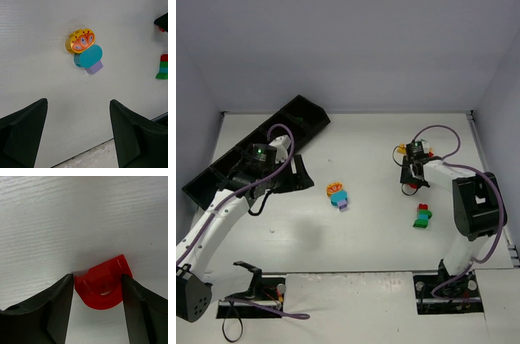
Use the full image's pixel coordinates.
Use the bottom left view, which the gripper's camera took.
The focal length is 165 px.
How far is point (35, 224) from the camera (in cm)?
13.5
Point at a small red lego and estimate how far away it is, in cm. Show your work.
Location: (102, 286)
Endpoints: (80, 297), (132, 273)
Size in the image = sqrt((132 - 80)^2 + (297 - 273)^2) = 57 px
Physical size: about 5.0 cm
Depth = focal length * physical size / size in the image = 165 * 5.0 / 57 = 14.5 cm
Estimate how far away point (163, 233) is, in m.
0.14
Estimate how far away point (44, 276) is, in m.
0.15
